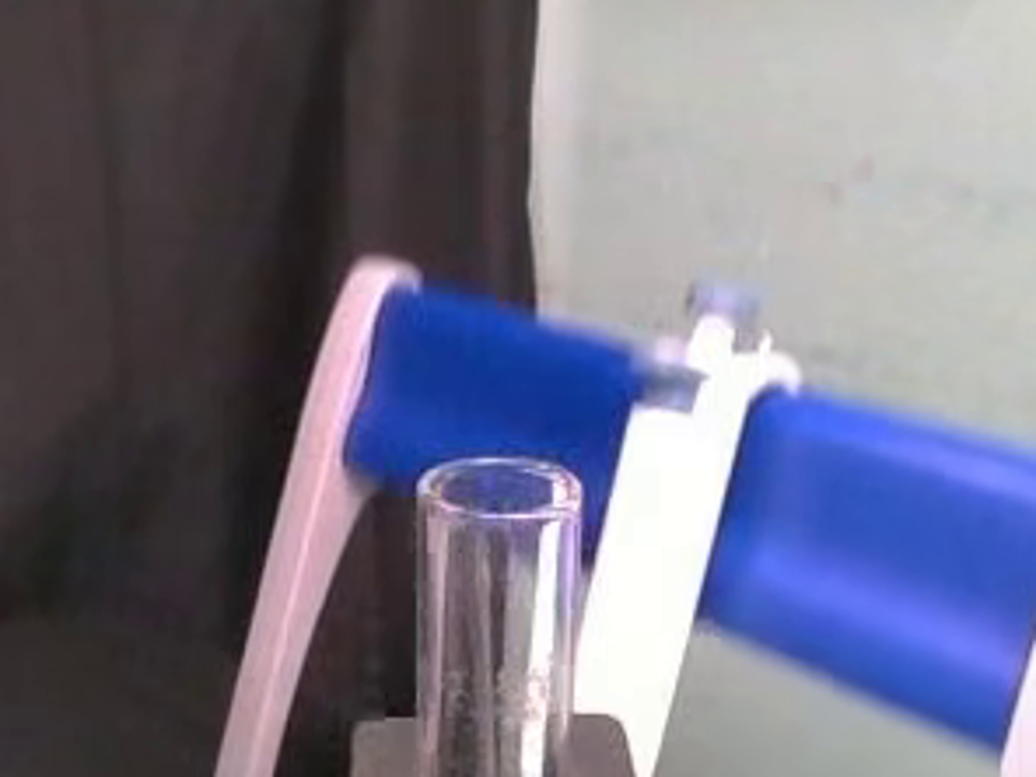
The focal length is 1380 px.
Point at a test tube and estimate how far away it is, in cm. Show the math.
Location: (498, 684)
Edge pixels: (418, 756), (565, 756)
Size in the image = 565 - 418 = 147 px
Physical size ≈ 1.5 cm
Depth = focal length × physical size / size in the image = 1380 × 1.5 / 147 = 14.1 cm
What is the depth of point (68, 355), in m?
0.784
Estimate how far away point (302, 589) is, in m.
0.508
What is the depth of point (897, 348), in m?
0.765
